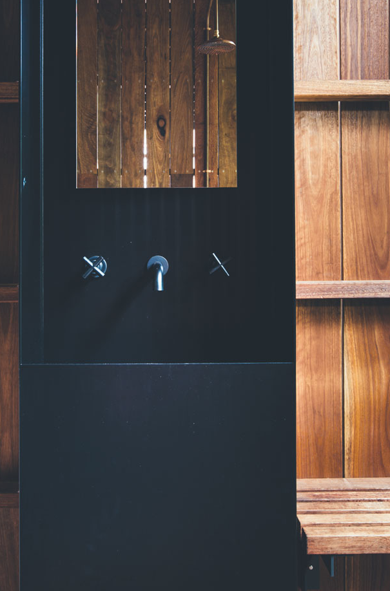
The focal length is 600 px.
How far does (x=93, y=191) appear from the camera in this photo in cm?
138

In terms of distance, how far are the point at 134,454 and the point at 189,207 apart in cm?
56

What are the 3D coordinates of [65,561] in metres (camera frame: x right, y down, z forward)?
(-0.28, 0.57, 1.33)

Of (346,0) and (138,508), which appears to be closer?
(138,508)

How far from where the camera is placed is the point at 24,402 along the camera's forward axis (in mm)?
1310

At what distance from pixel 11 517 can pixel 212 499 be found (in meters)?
0.77

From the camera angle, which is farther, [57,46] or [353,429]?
[353,429]

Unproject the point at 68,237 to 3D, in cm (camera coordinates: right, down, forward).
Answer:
(-29, -14, 139)

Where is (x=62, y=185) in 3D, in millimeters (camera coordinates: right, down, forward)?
(-306, -258, 1377)

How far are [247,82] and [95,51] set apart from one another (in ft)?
1.18

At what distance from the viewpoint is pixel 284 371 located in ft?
4.26

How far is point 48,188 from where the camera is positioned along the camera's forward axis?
1.38 meters

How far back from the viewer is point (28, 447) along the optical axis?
1.32 m

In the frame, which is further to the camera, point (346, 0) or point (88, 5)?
point (346, 0)

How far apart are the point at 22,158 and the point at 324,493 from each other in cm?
119

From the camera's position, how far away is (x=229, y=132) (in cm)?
136

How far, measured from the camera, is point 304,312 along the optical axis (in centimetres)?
178

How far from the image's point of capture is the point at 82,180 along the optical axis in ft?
4.50

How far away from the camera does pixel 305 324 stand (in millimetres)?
1782

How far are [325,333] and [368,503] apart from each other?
1.57 ft

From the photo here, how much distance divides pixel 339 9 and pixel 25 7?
929 millimetres
